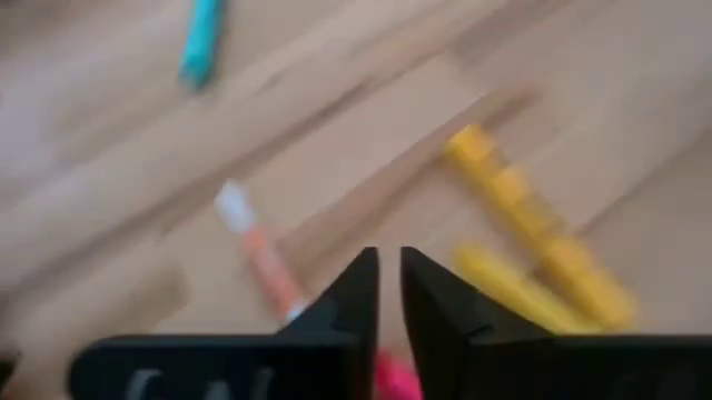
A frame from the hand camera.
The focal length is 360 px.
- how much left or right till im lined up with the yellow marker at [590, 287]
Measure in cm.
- Estimate: 9.9 centimeters right.
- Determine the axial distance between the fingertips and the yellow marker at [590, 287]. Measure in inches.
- About 1.9 inches, forward only.
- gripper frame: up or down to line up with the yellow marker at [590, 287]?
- You'd move down.
